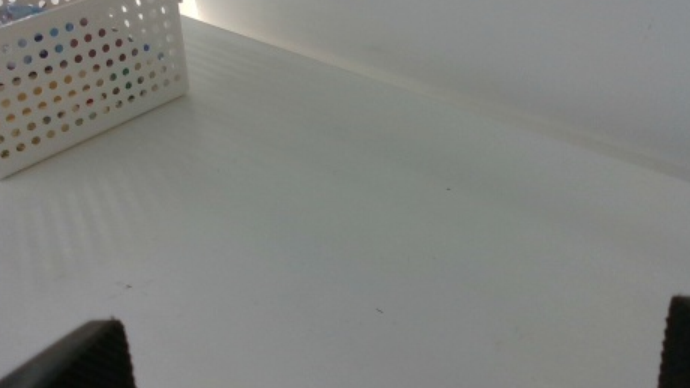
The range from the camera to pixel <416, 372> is 45 cm.
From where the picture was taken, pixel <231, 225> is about 58 cm away.
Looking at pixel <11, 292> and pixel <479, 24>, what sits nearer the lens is pixel <11, 292>.
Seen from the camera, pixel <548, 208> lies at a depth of 59 cm.
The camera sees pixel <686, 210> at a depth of 59 cm.
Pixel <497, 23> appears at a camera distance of 73 cm.
